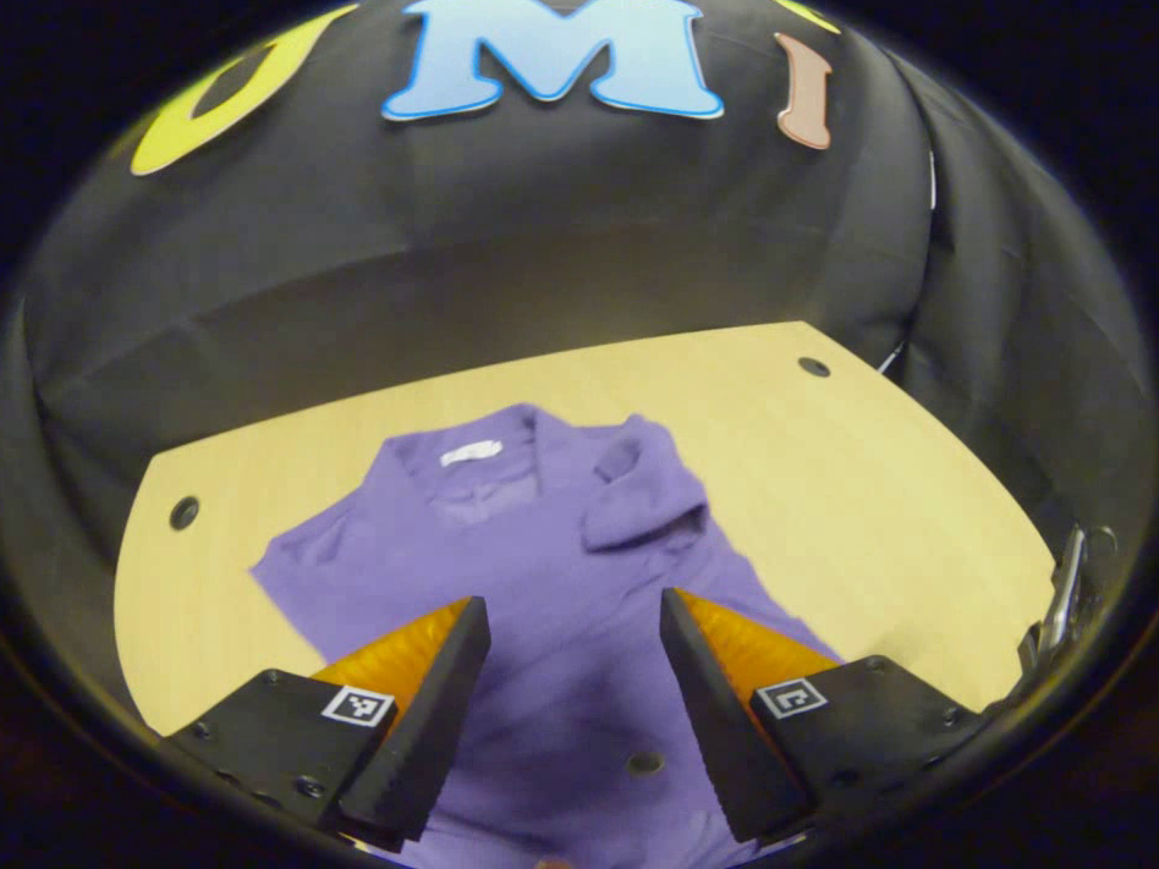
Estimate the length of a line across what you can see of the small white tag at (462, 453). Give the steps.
True size ~ 6.4 cm
Endpoints: (440, 458), (503, 445)
Size in the image = sqrt((503 - 440)**2 + (458 - 445)**2) = 64 px
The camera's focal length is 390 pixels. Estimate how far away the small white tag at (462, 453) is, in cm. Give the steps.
Depth = focal length * true size / size in the image = 390 * 6.4 / 64 = 39.0 cm
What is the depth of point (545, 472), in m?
0.338
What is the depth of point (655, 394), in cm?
46.1
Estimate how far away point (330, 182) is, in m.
0.282
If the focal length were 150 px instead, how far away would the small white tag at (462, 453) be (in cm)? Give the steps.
Depth = focal length * true size / size in the image = 150 * 6.4 / 64 = 15.0 cm
